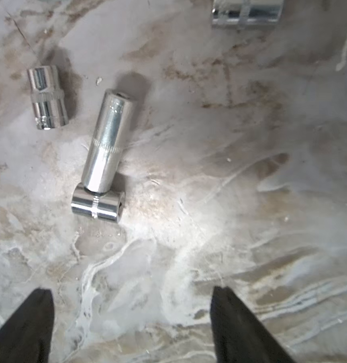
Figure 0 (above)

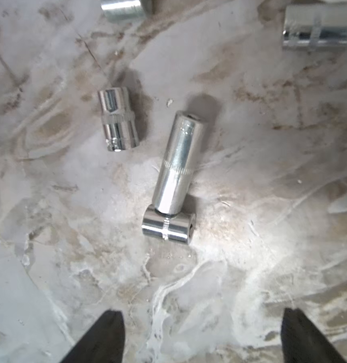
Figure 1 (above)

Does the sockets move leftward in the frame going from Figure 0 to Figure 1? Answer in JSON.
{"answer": "no"}
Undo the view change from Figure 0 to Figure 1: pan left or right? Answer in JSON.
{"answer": "right"}
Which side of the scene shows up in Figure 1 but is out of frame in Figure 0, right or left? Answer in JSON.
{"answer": "left"}
